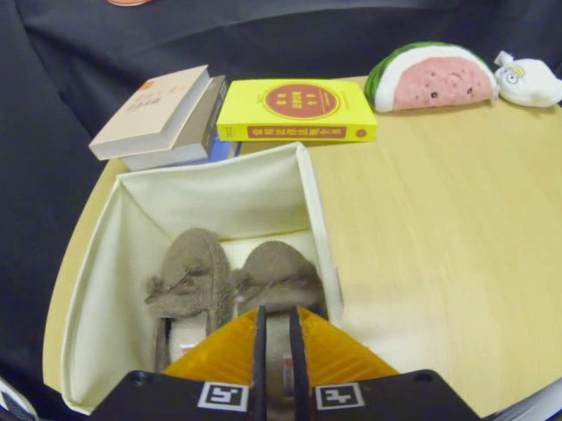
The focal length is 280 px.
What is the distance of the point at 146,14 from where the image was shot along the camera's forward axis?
0.516 m

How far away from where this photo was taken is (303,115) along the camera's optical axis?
446 mm

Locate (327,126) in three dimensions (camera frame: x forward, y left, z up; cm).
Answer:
(44.1, -7.6, 15.7)

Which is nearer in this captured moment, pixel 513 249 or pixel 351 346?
pixel 351 346

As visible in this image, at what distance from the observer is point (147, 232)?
11.32 inches

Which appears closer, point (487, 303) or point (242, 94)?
point (487, 303)

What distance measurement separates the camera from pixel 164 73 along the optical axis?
0.679 m

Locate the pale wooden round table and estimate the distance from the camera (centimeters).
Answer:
[490,234], 30.1 centimeters

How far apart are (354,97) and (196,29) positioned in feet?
1.605

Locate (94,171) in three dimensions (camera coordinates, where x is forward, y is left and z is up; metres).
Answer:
(0.839, 0.669, 0.144)

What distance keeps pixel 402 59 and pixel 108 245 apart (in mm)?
572

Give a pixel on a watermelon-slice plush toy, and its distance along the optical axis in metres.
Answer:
[434,77], 0.419 metres

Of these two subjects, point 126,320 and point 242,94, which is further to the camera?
point 242,94

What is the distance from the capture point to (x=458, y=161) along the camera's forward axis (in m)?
0.397

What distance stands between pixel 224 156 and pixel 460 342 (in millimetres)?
456

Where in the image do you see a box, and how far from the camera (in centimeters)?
(115, 303), 21.1 centimeters

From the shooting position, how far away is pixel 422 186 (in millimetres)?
378

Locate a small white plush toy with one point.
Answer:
[529, 80]

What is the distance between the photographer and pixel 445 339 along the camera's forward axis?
231mm

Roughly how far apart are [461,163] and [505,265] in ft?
0.708

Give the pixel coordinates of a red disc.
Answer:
(298,108)

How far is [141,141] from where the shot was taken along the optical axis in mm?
404
